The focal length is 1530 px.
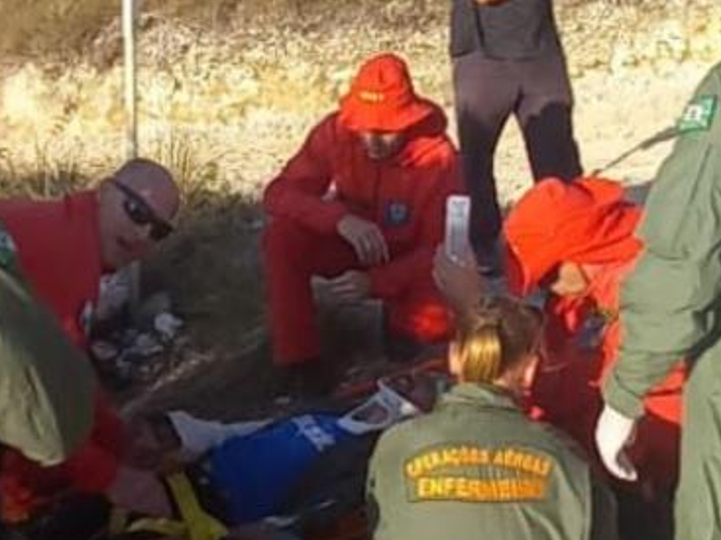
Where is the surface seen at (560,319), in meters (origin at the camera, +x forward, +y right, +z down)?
(4.54, 0.60, 0.15)

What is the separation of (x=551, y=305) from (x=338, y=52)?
22.7 feet

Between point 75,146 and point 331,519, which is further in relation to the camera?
point 75,146

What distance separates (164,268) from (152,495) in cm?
345

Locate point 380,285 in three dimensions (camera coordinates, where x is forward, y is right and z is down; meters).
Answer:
(5.66, 0.07, 0.06)

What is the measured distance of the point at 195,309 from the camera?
22.5 ft

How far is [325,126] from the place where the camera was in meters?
5.81

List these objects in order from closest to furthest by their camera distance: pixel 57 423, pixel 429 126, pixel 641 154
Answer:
pixel 57 423 < pixel 429 126 < pixel 641 154

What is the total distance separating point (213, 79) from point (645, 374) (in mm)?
8942

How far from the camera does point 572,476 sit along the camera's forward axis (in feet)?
10.6

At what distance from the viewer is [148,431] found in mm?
4589

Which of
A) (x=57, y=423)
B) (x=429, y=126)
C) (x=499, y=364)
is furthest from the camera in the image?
(x=429, y=126)

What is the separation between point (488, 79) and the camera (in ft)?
19.2

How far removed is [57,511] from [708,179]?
1.99 metres

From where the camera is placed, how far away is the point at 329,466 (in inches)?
168

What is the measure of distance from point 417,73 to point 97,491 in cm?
762

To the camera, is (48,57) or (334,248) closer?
(334,248)

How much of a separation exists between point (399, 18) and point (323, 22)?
0.58 m

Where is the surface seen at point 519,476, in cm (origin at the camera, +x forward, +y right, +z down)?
(318, 33, 43)

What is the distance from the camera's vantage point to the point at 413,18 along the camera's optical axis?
37.3 ft

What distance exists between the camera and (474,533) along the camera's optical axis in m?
3.14

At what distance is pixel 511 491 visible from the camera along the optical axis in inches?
125

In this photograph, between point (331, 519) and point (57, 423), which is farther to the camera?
point (331, 519)
